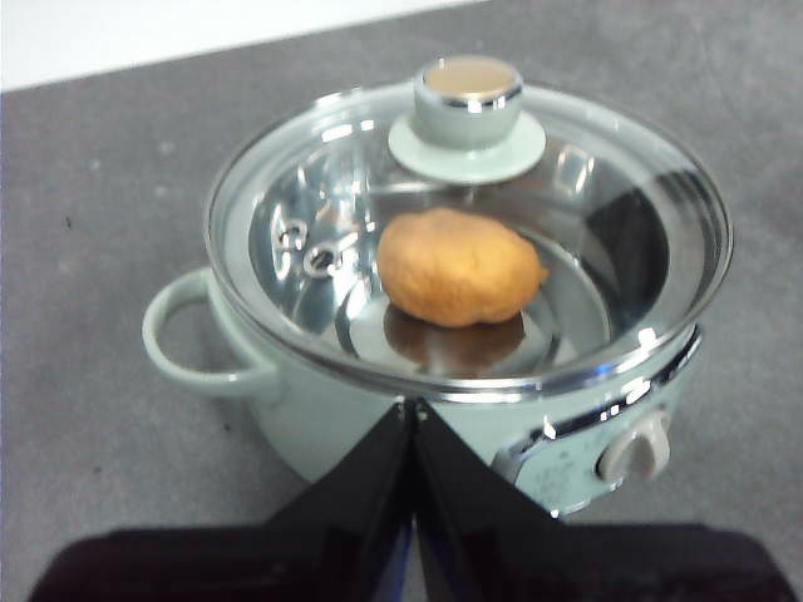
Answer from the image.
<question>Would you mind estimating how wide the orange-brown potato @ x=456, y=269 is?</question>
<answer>6.3 cm</answer>
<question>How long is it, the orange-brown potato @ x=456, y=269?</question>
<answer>8.9 cm</answer>
